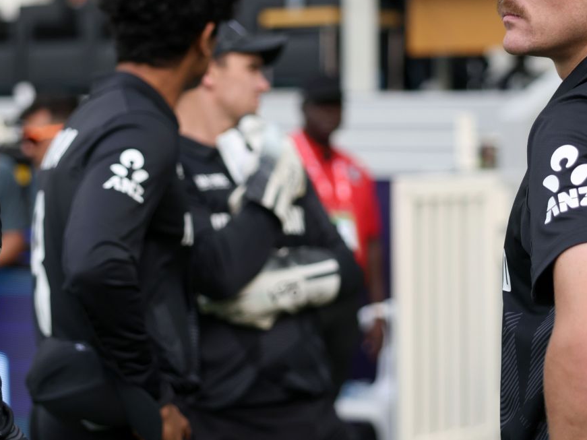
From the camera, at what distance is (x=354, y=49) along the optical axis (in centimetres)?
1296

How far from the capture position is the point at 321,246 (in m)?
4.16

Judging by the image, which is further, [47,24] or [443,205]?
[47,24]

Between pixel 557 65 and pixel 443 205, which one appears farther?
pixel 443 205

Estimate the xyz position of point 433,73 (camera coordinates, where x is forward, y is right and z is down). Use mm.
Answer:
(14497, 1497, -1579)

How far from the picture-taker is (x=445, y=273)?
688cm

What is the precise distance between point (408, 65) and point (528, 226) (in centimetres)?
1233

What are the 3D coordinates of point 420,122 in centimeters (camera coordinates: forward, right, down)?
(1138, 107, -82)

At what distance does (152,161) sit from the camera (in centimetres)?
322

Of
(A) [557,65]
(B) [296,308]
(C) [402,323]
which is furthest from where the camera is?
(C) [402,323]

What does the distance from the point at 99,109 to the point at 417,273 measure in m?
3.56

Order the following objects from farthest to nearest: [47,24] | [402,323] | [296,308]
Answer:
[47,24] → [402,323] → [296,308]

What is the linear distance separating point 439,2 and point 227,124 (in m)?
9.01

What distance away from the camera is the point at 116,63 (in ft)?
11.9

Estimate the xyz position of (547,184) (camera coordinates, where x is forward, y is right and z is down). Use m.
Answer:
(2.03, 0.38, -0.05)

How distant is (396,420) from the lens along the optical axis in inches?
263

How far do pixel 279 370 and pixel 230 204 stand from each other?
516 millimetres

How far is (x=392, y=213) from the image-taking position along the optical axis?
7.21 meters

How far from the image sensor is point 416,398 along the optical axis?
674 cm

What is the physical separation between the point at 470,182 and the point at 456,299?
610mm

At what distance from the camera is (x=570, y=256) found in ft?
6.41

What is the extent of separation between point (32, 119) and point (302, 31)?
19.4 feet

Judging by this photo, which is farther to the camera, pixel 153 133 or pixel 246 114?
pixel 246 114
